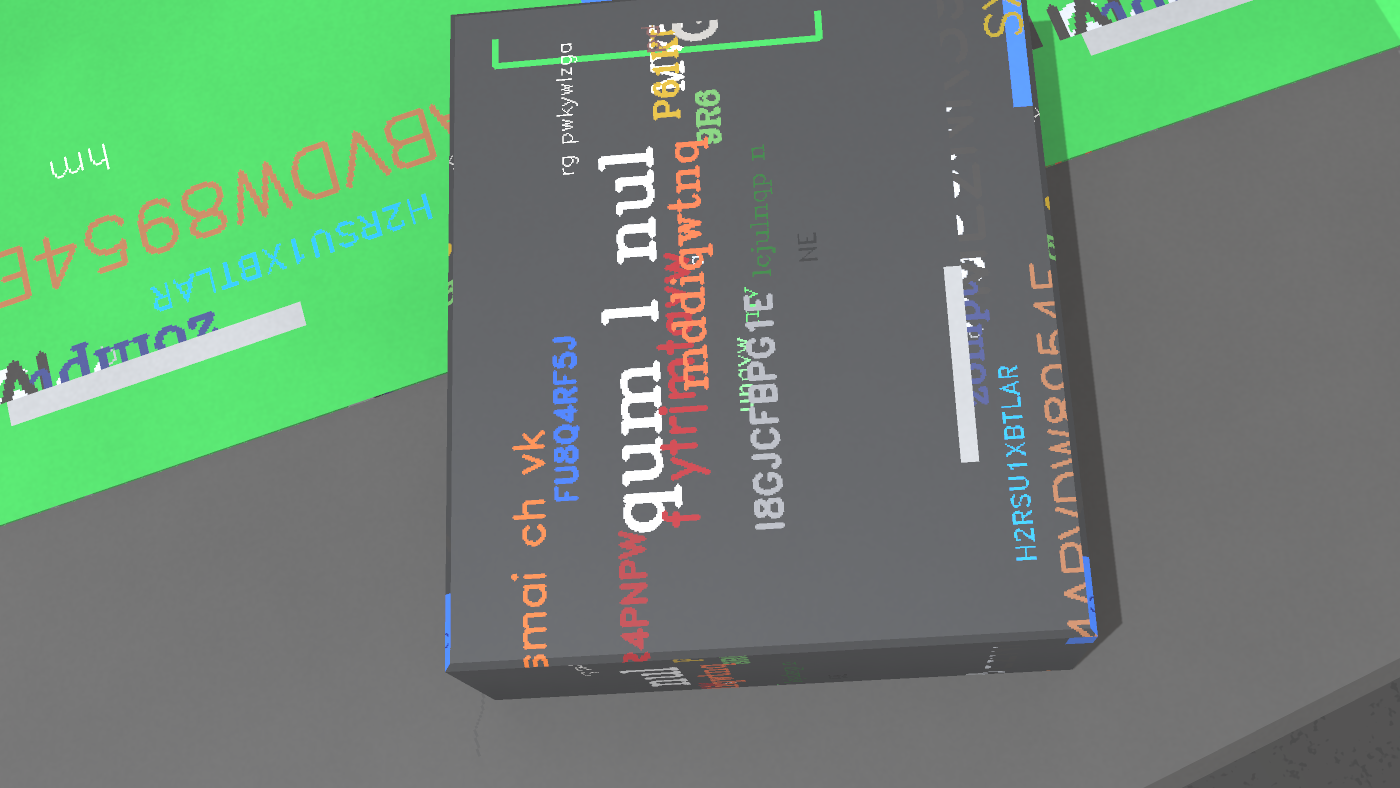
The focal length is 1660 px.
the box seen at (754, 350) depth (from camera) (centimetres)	19.1
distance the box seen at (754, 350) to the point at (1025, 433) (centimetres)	3.2
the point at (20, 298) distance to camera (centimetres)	23.3
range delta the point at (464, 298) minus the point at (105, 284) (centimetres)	-3.6
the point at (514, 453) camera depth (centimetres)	19.0
